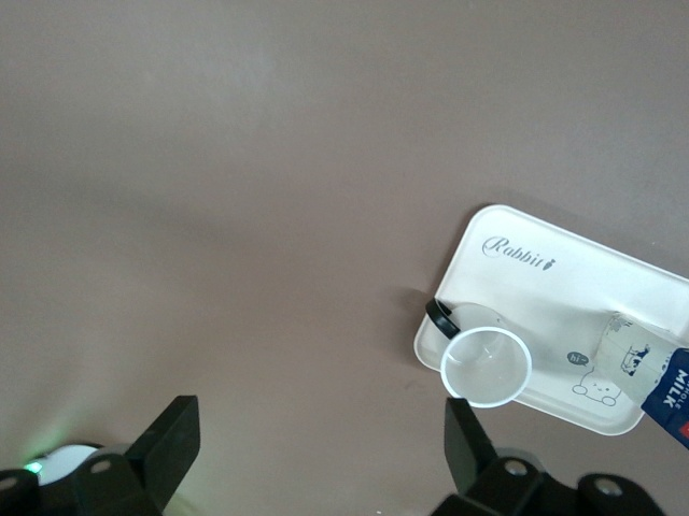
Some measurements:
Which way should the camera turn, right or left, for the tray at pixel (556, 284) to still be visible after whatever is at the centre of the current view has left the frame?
right
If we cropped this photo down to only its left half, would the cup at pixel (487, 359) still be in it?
no
